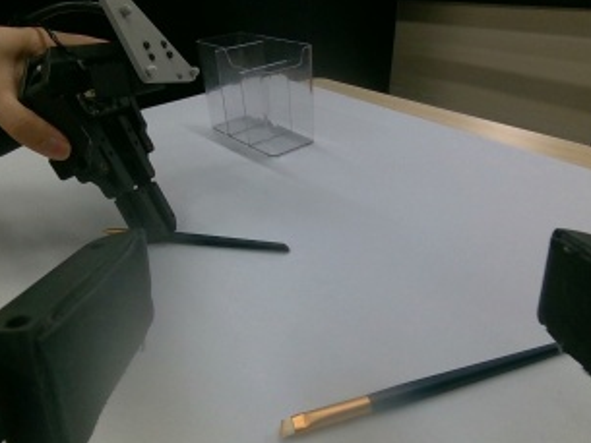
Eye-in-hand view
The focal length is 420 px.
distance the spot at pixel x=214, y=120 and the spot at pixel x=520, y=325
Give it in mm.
Approximately 385mm.

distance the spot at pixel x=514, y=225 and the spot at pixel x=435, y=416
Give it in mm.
Approximately 176mm.

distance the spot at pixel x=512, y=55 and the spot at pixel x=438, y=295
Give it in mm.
Approximately 1316mm.

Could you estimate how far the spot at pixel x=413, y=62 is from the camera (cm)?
147.9cm or so.

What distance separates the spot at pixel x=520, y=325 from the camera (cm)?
Roughly 22.6cm.

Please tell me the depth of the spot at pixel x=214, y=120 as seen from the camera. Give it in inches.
The spot at pixel x=214, y=120 sits about 19.4in away.

